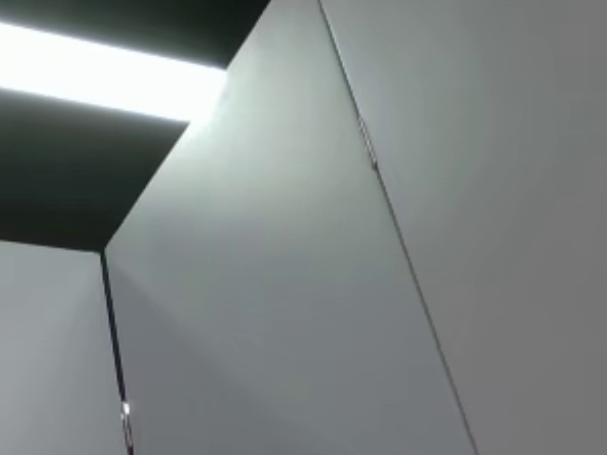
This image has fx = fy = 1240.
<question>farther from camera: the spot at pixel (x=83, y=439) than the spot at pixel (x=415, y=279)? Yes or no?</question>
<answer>Yes</answer>
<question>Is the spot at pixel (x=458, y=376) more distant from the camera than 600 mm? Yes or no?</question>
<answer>Yes</answer>
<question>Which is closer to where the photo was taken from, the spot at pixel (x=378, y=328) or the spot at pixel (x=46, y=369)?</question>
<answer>spot at pixel (x=378, y=328)</answer>
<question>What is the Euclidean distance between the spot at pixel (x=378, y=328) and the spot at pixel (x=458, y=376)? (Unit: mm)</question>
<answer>88</answer>
